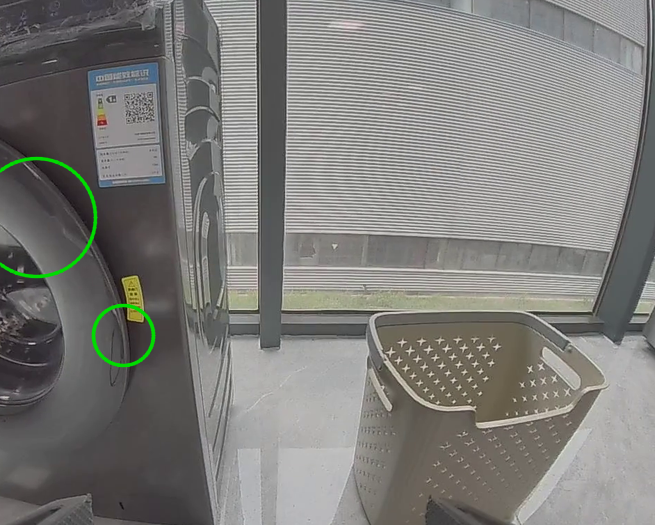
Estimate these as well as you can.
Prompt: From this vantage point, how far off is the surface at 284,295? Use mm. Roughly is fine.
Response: 1209

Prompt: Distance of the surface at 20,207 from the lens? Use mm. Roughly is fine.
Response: 294

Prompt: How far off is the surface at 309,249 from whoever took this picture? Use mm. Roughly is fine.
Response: 1163

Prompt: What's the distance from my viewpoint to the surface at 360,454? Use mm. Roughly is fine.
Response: 656

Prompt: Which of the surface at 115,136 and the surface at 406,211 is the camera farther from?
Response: surface at 406,211

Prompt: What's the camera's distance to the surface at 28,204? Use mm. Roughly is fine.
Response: 295

